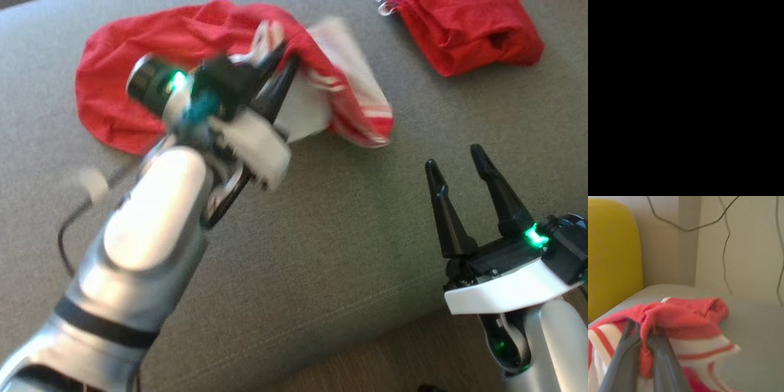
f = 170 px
How much greater is the camera distance to point (691, 252) than to point (725, 373)? Roughly is fine.
=> 19 in
how far is it point (691, 252) to point (766, 388)
Roughly is fine.
=> 24 in
From the camera, how far is point (776, 342)? Roughly is fine.
=> 17 in
Depth estimate for point (710, 219), please. Roughly is fine.
=> 32 in
Let me know the depth of point (766, 388). Roughly is fine.
=> 13 in
Where along the depth axis is point (685, 276), counting from the camera? Roughly is fine.
=> 31 in
Let me check the distance from point (685, 276) to point (776, 342). Roughly is fine.
=> 18 in
Tell me the distance from the camera to point (664, 218). Roughly is fine.
=> 24 in
